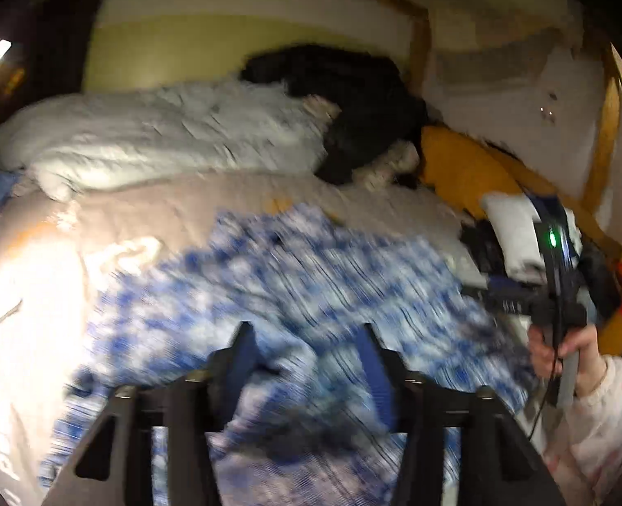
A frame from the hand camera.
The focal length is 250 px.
For this image, determine the depth of pixel (238, 123).
A) 308.8 cm B) 68.8 cm C) 145.7 cm
Answer:
B) 68.8 cm
How far away from the viewer does pixel (474, 258) sit?
A) 193.2 cm B) 94.0 cm C) 45.7 cm
Answer:
C) 45.7 cm
Measure pixel (349, 137) to pixel (474, 258), straight line.
A) 42.4 cm B) 14.5 cm C) 24.8 cm D) 72.4 cm
Answer:
A) 42.4 cm
Find the depth of pixel (460, 134).
A) 249.1 cm B) 172.0 cm C) 82.1 cm D) 118.8 cm
Answer:
C) 82.1 cm
